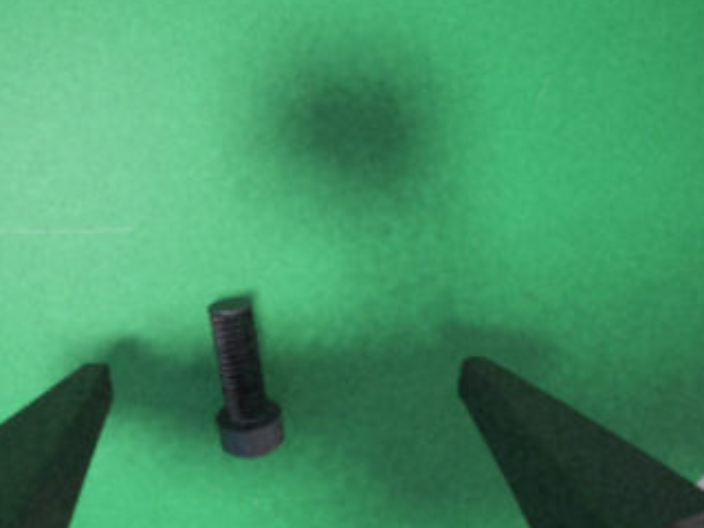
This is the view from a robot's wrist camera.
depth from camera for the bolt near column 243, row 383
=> Around 5.0 in.
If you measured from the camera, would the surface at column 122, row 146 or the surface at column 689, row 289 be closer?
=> The surface at column 122, row 146.
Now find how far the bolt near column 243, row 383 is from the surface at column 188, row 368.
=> Best guess: 0.8 in.
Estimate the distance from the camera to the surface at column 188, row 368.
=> Close to 5.3 in.
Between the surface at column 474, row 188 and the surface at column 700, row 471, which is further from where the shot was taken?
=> Looks like the surface at column 700, row 471.
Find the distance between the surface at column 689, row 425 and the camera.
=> Roughly 9.5 in from the viewpoint.
